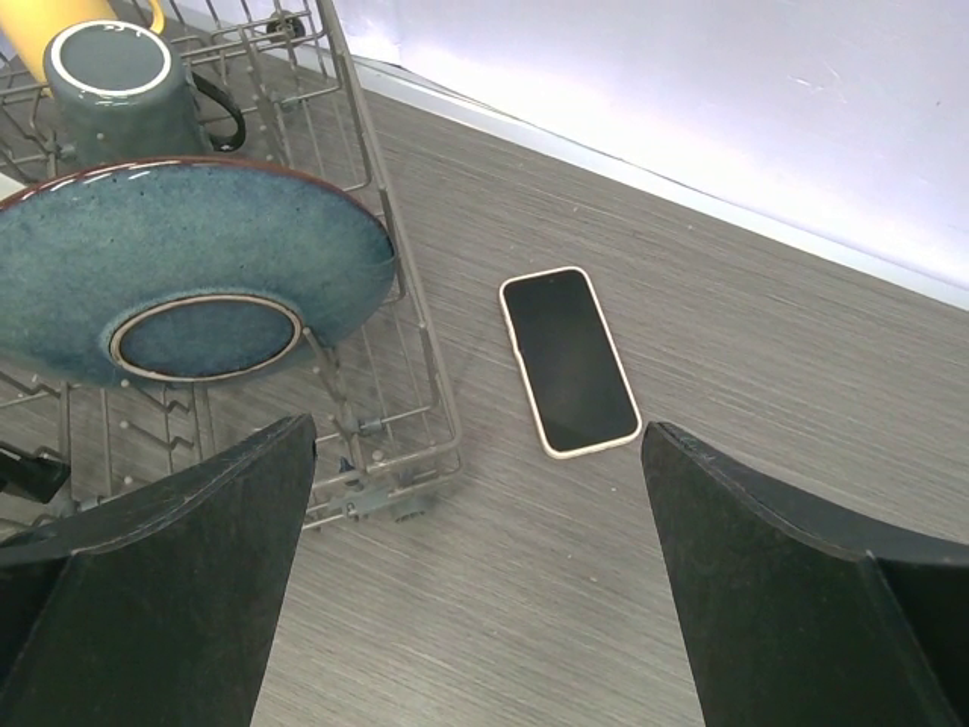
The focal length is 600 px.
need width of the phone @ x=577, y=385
7.7 centimetres
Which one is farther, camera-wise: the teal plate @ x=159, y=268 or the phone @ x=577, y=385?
The phone
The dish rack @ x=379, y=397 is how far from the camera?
44.7 centimetres
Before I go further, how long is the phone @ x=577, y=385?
15.2 centimetres
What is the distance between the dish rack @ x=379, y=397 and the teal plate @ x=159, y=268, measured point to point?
21.2 centimetres
